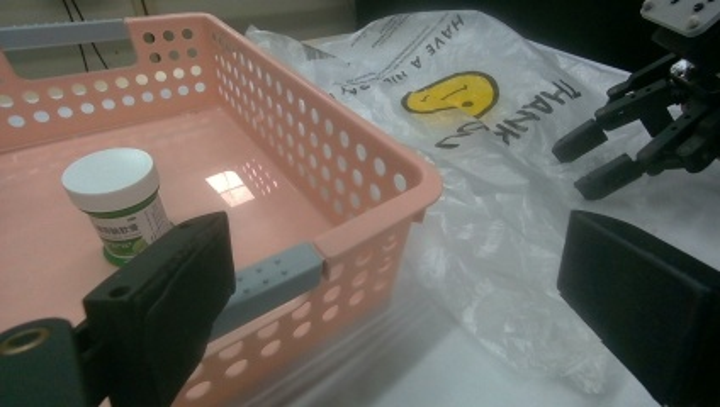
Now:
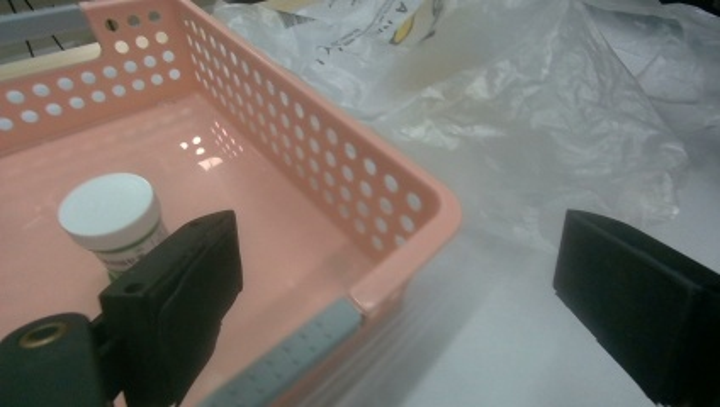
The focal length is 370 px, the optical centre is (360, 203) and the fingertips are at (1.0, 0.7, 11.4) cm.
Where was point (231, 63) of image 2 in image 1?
[248, 70]
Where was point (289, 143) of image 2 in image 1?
[293, 142]
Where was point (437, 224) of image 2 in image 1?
[416, 193]
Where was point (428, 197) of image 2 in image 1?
[412, 175]
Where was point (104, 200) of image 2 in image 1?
[107, 166]
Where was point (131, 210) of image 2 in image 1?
[131, 175]
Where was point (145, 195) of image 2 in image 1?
[146, 165]
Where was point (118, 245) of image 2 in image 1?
[113, 208]
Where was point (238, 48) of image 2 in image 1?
[254, 55]
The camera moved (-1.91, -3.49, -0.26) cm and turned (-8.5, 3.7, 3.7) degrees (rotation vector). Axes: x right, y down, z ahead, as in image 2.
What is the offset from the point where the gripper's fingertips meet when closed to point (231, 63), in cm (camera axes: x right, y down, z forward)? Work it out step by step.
Same point in image 1: (248, 70)
Lens distortion: small
With the camera's turn undone = (248, 70) rotated by (8.5, -3.7, -3.7) degrees = (202, 9)
Shift in y = 9 − 63 = -54 px
Pixels from centre = 9 − 203 = -194 px
Depth = (focal length × move down − pixels from centre × move ahead) ÷ shift = (370 × (-3.49) − (-194) × (-0.26)) ÷ (-54) = (-1291.3 − 50.44) ÷ (-54) = -1341.74 ÷ (-54) = 24.8 cm
Right of the camera = (x − centre x) × depth ÷ focal length = (231 − 360) × 24.8 ÷ 370 = -8.6 cm
Down from the camera = (y − centre y) × depth ÷ focal length = (63 − 203) × 24.8 ÷ 370 = -9.4 cm
From the fingertips = (right, down, depth) − fingertips = (-8.6, -9.4, 24.8) − (1.0, 0.7, 11.4) = (-9.6, -10.1, 13.4) cm
Between the fingers? no
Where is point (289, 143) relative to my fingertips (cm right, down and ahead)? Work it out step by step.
Same point in image 1: (293, 142)
Lens distortion: small
With the camera's turn undone = (293, 142) rotated by (8.5, -3.7, -3.7) degrees = (259, 88)
Shift in y = 88 − 143 = -55 px
Pixels from centre = 88 − 203 = -115 px
Depth = (focal length × move down − pixels from centre × move ahead) ÷ shift = (370 × (-3.49) − (-115) × (-0.26)) ÷ (-55) = (-1291.3 − 29.9) ÷ (-55) = -1321.2 ÷ (-55) = 24.0 cm
Right of the camera = (x − centre x) × depth ÷ focal length = (289 − 360) × 24.0 ÷ 370 = -4.6 cm
Down from the camera = (y − centre y) × depth ÷ focal length = (143 − 203) × 24.0 ÷ 370 = -3.9 cm
From the fingertips = (right, down, depth) − fingertips = (-4.6, -3.9, 24.0) − (1.0, 0.7, 11.4) = (-5.6, -4.6, 12.6) cm
Between the fingers? no
